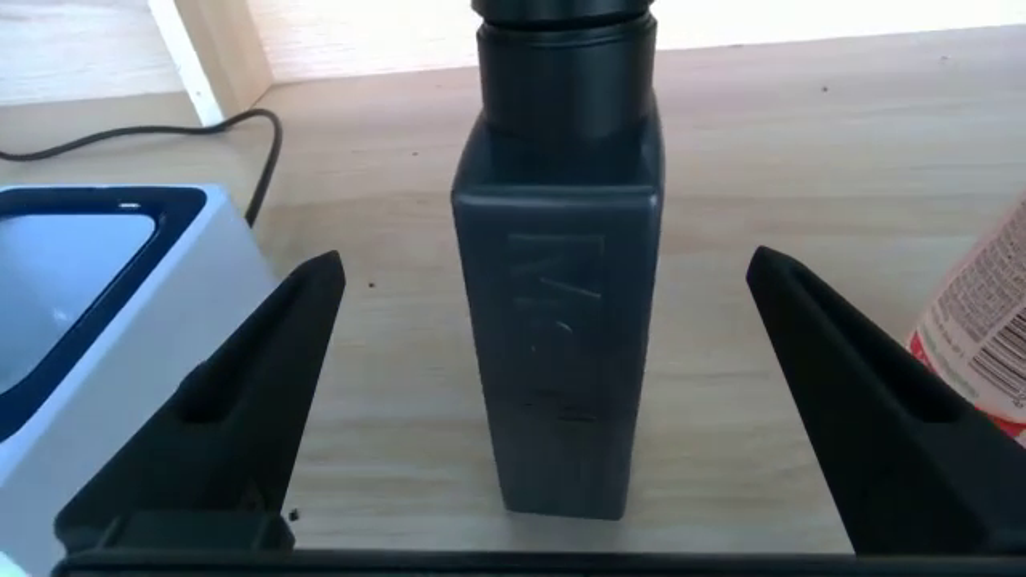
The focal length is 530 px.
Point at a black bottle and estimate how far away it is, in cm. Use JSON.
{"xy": [557, 186], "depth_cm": 7.9}
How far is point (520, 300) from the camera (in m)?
0.09
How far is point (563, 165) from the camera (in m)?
0.08
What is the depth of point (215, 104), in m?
0.38
